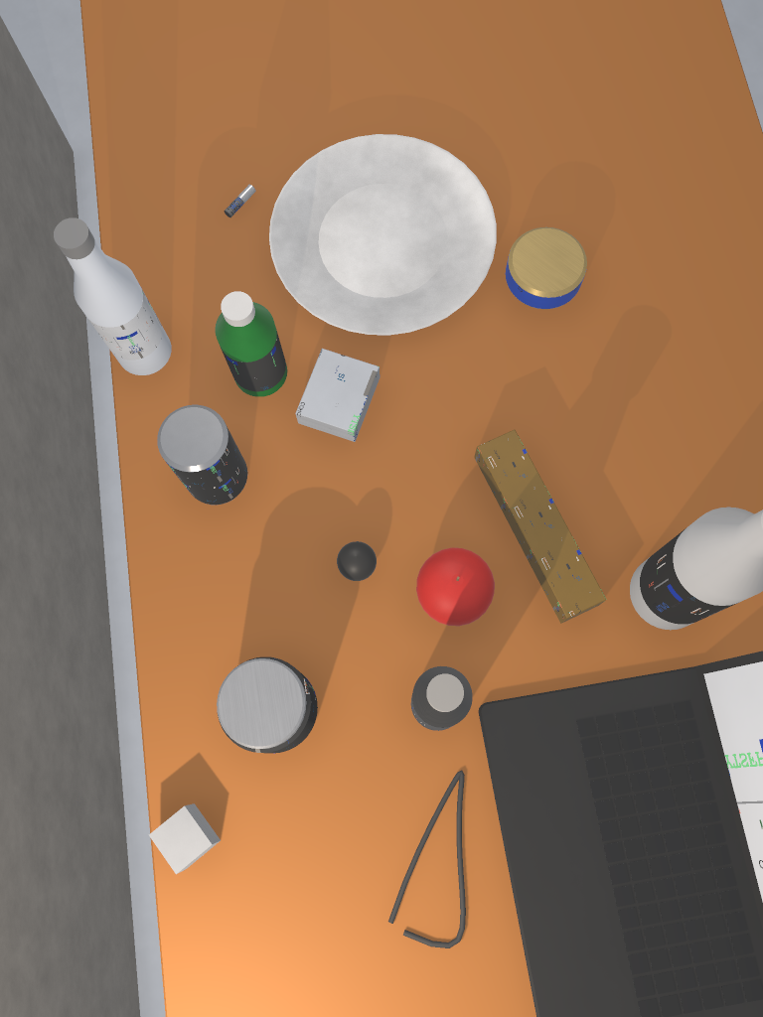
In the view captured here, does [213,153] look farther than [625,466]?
Yes

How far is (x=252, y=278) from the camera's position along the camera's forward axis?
101.8cm

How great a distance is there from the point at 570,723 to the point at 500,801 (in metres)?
0.100

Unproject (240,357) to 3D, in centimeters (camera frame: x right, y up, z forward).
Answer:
(-13.7, 14.7, 88.2)

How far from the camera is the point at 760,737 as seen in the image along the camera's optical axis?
2.667 feet

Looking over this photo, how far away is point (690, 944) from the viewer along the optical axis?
81.9cm

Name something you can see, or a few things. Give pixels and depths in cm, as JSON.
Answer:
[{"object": "jar", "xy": [266, 705], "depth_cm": 79.8}, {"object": "ball", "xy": [357, 561], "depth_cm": 89.0}]

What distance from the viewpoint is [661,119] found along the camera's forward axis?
1063 millimetres

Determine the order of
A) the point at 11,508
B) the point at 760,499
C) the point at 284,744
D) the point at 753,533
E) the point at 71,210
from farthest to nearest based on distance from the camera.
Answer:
the point at 71,210 → the point at 11,508 → the point at 760,499 → the point at 284,744 → the point at 753,533

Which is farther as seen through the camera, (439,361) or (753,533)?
(439,361)

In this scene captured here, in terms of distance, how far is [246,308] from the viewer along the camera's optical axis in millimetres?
842

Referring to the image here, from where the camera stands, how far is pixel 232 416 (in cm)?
97.5

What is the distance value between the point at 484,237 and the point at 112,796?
1195 mm

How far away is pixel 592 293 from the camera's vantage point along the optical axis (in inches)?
39.58

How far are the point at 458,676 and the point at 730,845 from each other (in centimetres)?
31.5

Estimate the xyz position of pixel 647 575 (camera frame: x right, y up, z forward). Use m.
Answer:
(0.249, -0.063, 0.853)

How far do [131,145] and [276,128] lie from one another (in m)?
0.171

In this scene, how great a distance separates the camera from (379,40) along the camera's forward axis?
1.100m
